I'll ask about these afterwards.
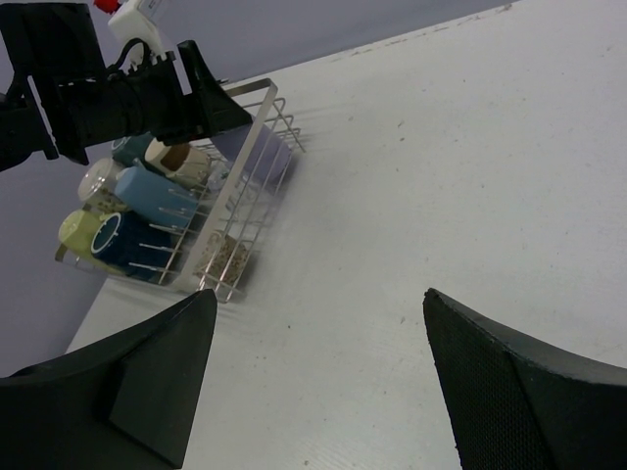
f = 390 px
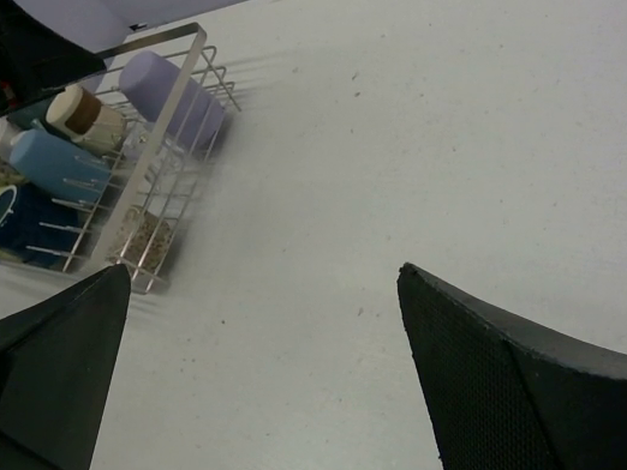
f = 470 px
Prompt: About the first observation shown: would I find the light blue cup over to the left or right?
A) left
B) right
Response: A

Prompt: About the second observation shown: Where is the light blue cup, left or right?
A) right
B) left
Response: B

